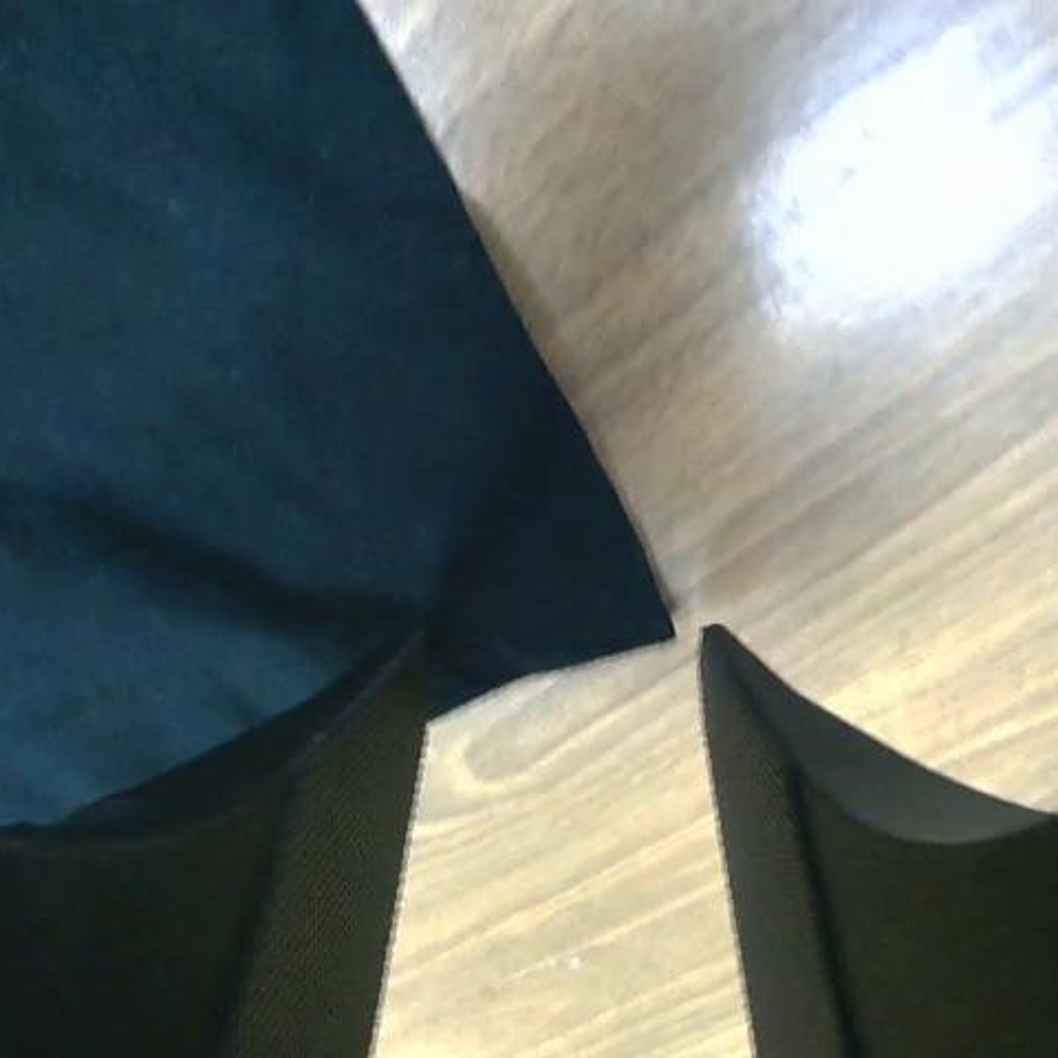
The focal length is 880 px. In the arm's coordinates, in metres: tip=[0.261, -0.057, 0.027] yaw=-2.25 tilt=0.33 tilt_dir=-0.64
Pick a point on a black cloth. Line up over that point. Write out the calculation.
Black cloth: pixel (232, 430)
Going straight down, the gripper lands at: (564, 614)
Error right in the picture ≈ -0.049 m
Error up in the picture ≈ 0.039 m
Picture right, in the arm's axes = (cos(yaw), sin(yaw)) = (cos(-2.25), sin(-2.25)) = (-0.628, -0.778)
Picture up, in the arm's axes = (-sin(yaw), cos(yaw)) = (0.778, -0.628)
Move = error right * picture right + error up * picture up = -0.049 * (-0.628, -0.778) + 0.039 * (0.778, -0.628) = (0.061, 0.014) m
New position = tip + move = (0.261, -0.057) + (0.061, 0.014) = (0.322, -0.043) m
Length of the move = sqrt(0.061^2 + 0.014^2) = 0.063 m
Lined up before moving (within 0.02 m)? 0.063 >= 0.02, so no
